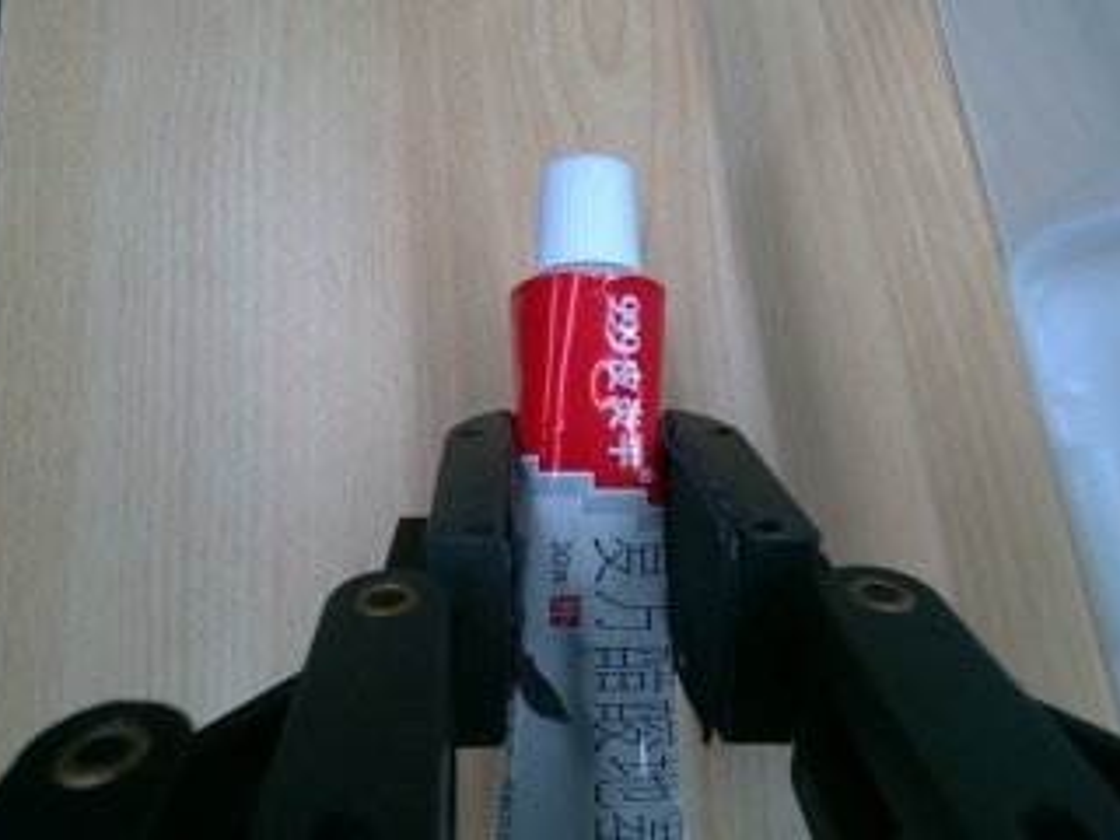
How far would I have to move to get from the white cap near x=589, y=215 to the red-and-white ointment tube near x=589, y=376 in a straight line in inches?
Close to 0.9 in.

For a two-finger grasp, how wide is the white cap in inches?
Approximately 0.5 in.

